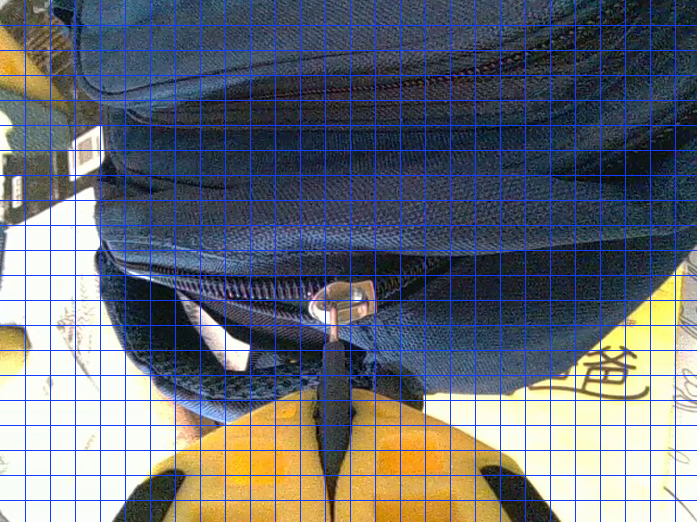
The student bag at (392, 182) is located 5 cm from the end effector's fingertips.
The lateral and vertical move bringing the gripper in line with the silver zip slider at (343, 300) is 0 cm right and 2 cm up.
